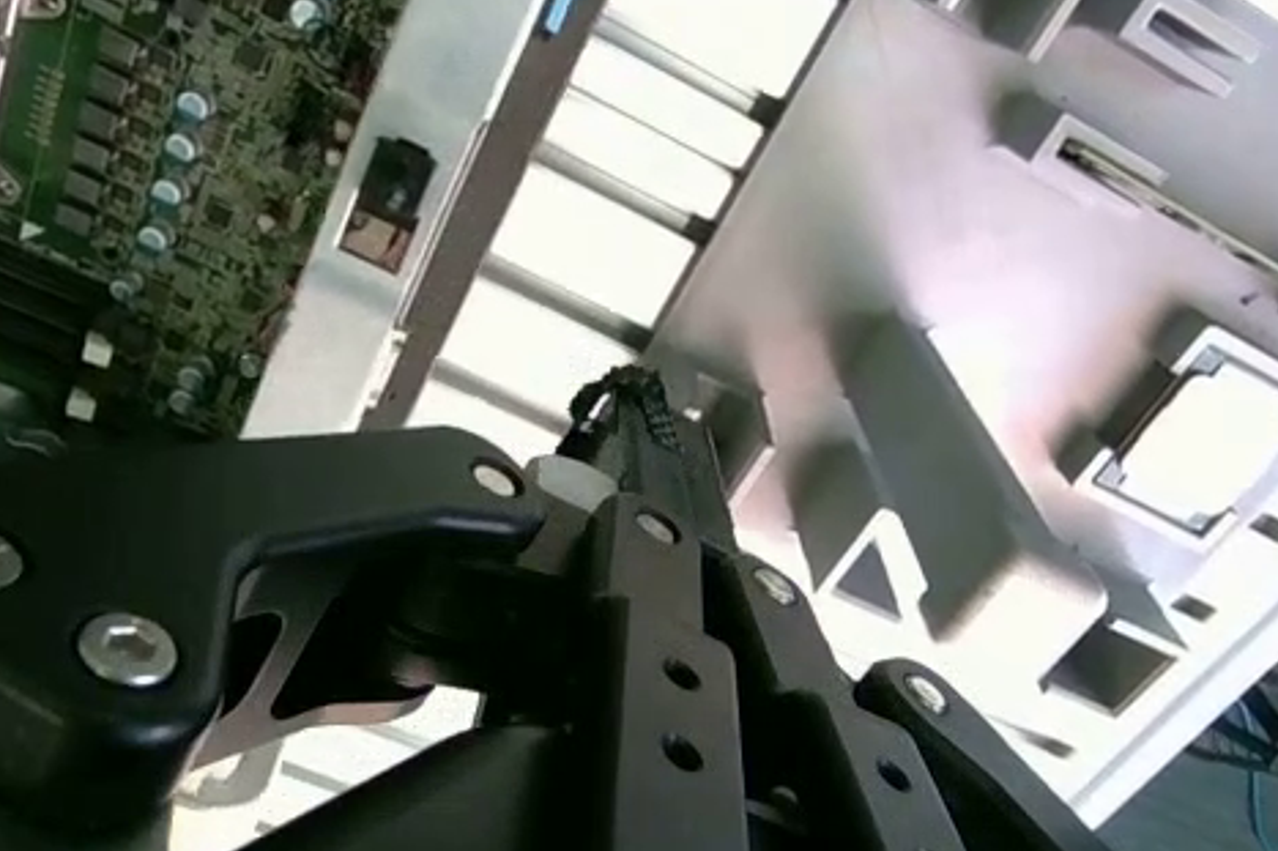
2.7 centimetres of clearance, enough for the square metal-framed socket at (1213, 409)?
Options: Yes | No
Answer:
No
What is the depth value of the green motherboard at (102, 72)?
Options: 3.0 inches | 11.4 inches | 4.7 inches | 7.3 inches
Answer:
11.4 inches
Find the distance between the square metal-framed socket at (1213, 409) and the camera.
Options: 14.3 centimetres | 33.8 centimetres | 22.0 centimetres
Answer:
33.8 centimetres
